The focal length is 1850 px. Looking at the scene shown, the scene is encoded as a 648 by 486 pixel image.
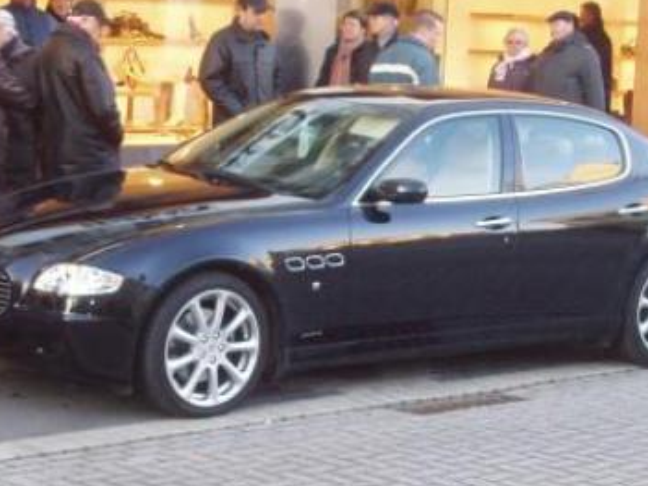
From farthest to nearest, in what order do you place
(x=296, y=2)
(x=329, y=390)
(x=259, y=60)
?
(x=296, y=2) → (x=259, y=60) → (x=329, y=390)

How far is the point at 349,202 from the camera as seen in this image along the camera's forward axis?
30.2ft

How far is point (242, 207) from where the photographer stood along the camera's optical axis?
8994mm

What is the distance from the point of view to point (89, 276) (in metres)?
8.41

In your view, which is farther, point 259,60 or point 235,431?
point 259,60

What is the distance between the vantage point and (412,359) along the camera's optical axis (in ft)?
33.5

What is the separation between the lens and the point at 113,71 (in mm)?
17307

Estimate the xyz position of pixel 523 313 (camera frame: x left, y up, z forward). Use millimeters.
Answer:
(-1069, -376, 9902)

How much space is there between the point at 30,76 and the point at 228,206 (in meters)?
2.72

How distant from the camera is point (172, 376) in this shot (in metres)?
8.59

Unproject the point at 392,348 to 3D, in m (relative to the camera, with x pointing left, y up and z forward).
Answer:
(-0.35, -0.53, 9.38)

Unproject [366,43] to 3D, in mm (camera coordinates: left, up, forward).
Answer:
(-324, 1520, 14148)

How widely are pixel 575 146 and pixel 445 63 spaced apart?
36.9ft

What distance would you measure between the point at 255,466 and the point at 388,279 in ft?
5.56

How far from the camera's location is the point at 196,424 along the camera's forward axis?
8618mm

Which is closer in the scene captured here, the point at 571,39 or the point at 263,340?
the point at 263,340

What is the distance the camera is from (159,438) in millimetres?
8331

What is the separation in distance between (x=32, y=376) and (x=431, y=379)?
212cm

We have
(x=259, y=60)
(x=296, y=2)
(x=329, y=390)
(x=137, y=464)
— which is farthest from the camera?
(x=296, y=2)

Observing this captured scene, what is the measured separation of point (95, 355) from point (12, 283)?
514 mm

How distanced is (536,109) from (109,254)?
114 inches

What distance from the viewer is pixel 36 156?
11402 millimetres
